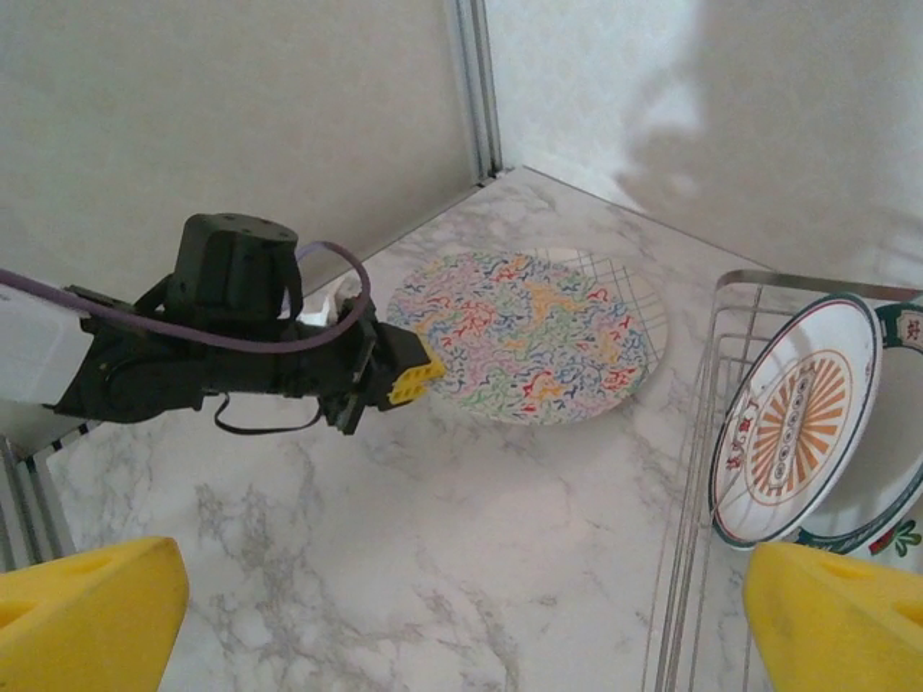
Along the tool axis, the dish rack seen at [708, 433] sits beyond the tool tip by 34.6 cm.
The lateral offset of the dish rack seen at [708, 433] from the gripper fingertips is 20.9 cm right.
